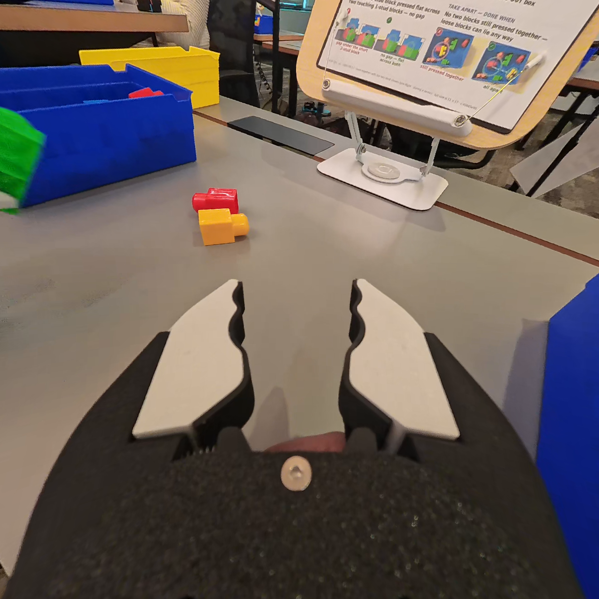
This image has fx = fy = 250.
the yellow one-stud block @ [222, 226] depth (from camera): 0.30 meters
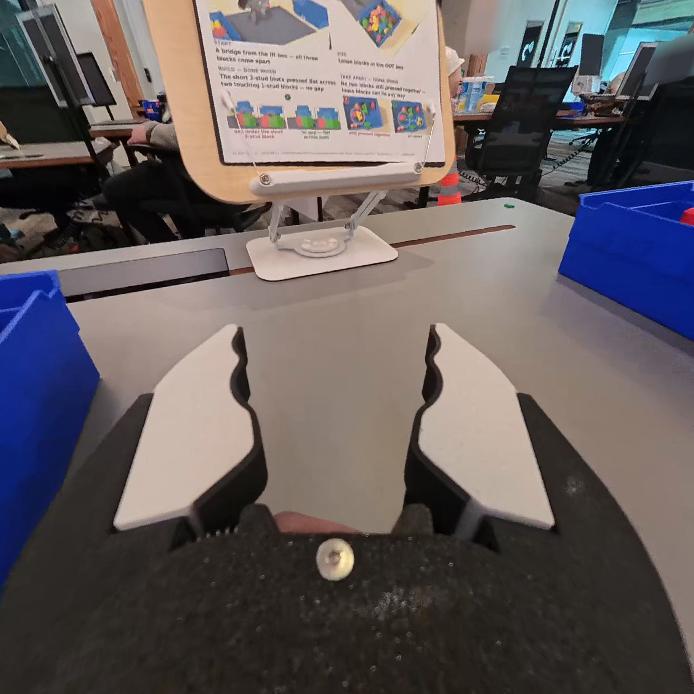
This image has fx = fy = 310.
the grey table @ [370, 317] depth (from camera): 0.36 meters
